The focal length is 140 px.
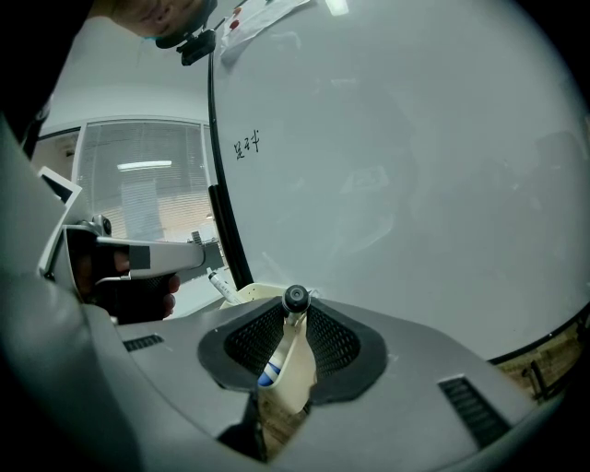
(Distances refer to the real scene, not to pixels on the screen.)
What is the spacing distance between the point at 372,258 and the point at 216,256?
1.43 metres

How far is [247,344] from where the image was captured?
0.06 meters

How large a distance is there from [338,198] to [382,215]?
0.04 meters

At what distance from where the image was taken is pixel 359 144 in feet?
0.31

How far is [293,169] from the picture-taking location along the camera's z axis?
131 millimetres

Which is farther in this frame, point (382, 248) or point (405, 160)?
point (382, 248)

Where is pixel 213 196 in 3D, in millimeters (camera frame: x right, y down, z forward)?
(-131, -58, 198)

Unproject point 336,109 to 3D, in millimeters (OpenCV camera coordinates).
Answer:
(36, -109, 95)

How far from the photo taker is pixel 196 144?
1.16m

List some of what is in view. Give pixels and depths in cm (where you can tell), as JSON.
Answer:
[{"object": "small scribble", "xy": [246, 144], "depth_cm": 15.4}, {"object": "whiteboard marker", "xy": [270, 372]}]

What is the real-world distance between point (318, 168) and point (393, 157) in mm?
63

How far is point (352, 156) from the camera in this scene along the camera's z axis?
0.10 m

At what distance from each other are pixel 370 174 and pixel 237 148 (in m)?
0.17

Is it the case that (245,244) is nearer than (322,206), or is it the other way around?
(322,206)

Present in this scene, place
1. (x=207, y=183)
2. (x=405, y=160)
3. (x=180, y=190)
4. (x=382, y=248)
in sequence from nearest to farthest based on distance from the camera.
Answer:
(x=405, y=160)
(x=382, y=248)
(x=180, y=190)
(x=207, y=183)

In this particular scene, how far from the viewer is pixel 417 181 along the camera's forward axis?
0.08 metres

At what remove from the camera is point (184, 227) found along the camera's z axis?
3.583 feet

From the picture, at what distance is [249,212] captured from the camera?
0.18m
